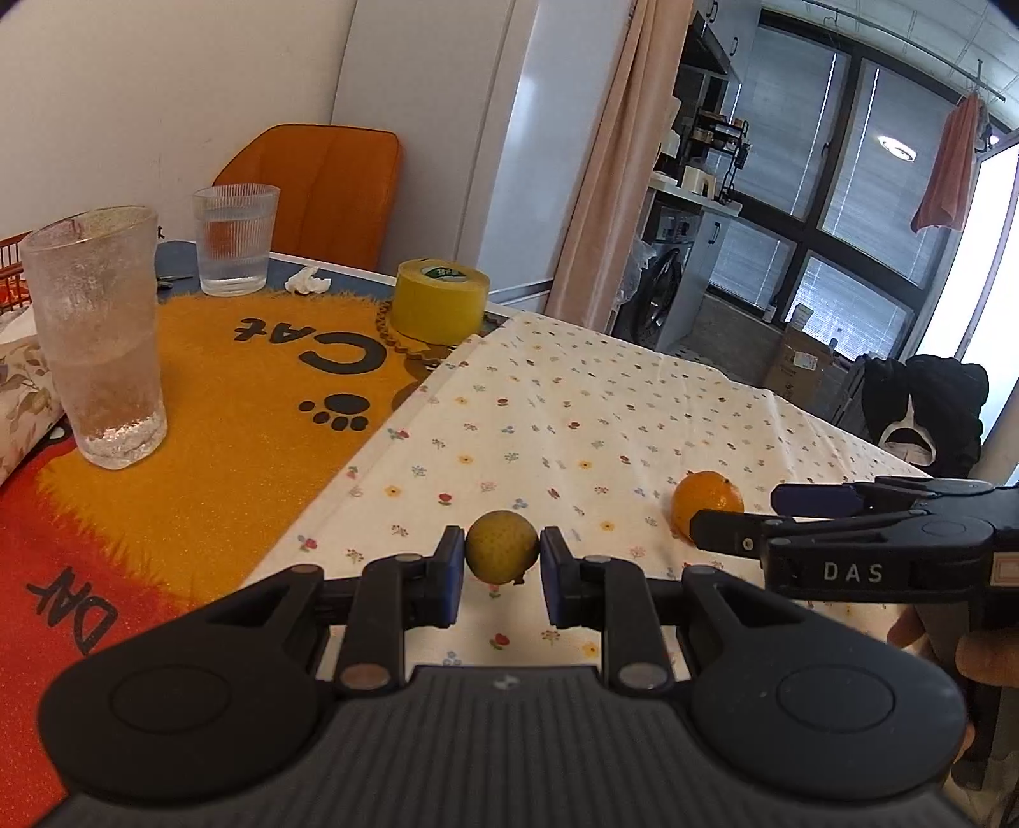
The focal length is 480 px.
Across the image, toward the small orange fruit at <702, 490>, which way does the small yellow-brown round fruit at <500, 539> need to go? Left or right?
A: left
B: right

B

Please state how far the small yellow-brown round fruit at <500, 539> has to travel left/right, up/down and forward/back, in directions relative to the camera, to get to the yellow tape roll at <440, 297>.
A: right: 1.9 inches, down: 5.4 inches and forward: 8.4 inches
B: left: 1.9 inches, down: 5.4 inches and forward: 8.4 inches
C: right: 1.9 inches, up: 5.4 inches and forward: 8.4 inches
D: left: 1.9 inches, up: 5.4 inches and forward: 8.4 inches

D

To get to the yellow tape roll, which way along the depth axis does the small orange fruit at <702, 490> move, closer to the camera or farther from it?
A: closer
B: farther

B

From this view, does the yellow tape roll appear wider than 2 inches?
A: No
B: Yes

B

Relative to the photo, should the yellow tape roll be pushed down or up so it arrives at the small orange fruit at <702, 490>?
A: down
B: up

A

